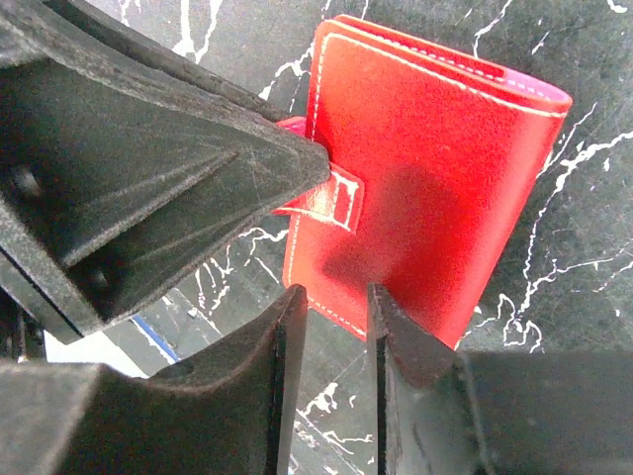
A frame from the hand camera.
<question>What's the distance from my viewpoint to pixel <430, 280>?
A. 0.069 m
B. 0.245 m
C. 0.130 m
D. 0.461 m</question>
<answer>C</answer>
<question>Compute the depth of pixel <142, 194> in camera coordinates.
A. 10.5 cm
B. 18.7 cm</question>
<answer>A</answer>
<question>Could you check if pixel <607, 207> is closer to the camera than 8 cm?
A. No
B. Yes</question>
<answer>A</answer>
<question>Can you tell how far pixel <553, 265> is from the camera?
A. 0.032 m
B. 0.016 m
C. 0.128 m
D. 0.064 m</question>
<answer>C</answer>
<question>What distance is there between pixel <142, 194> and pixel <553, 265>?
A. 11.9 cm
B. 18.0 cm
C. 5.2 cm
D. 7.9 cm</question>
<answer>A</answer>
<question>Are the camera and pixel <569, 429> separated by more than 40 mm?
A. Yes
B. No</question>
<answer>B</answer>
